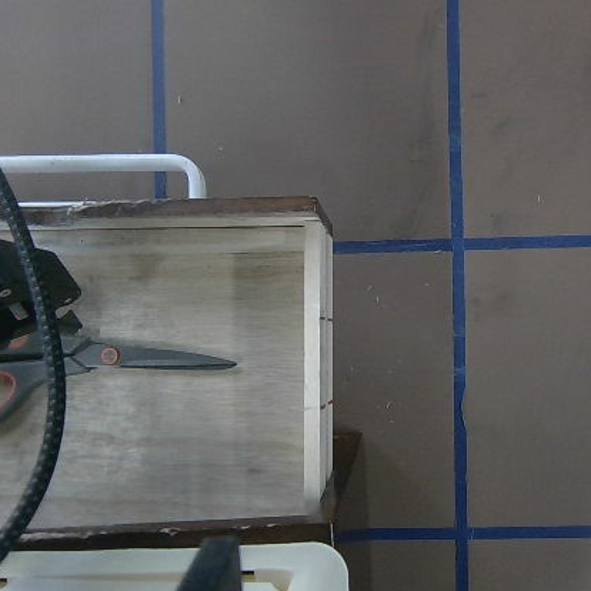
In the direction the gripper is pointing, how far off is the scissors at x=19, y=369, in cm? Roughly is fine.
Approx. 26 cm.
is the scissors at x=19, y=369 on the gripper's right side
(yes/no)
No
